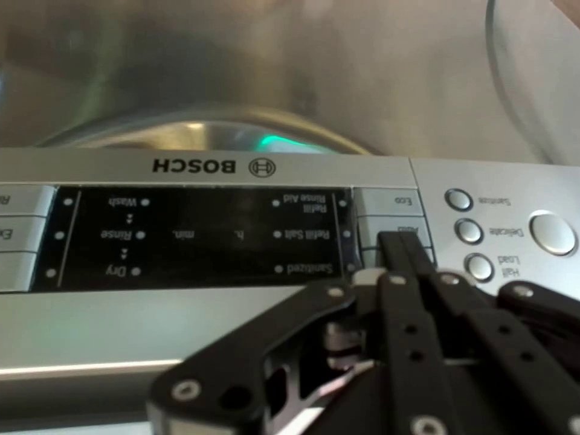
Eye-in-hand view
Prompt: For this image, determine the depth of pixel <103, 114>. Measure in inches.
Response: 9.3 in

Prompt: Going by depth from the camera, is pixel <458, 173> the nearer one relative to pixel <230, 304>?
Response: No

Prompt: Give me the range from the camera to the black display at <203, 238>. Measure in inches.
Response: 6.8 in

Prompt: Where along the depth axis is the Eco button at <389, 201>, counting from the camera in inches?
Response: 7.5 in

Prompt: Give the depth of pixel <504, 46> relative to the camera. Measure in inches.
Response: 13.3 in

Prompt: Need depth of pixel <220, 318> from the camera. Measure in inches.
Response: 6.2 in

